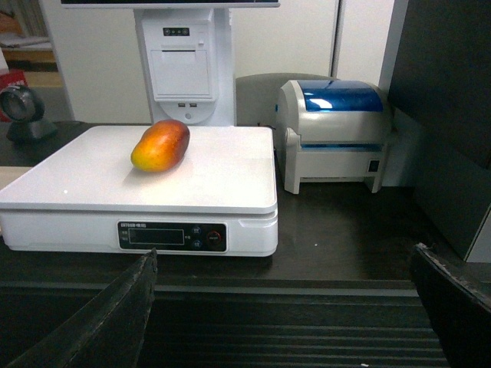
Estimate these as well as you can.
How far ahead along the tool axis is the dark red mango from the TCP (inches)? Answer in a sentence. Answer: The along-axis distance from the fingertips to the dark red mango works out to 12 inches.
How far would my fingertips travel in a straight line to get to the white-and-blue label printer (inches)? Answer in a sentence. Answer: The distance from the fingertips to the white-and-blue label printer is 17 inches.
How far to the side of the end effector does the dark checkout lie (inches)? Answer in a sentence. Answer: The arm's lateral step to align the jaws with the dark checkout is 5 inches right.
Along the approach axis only, how far from the fingertips to the dark checkout (inches)? Answer in a sentence. Answer: Along the gripper's pointing direction, the dark checkout lies ahead of the fingertips by 12 inches.
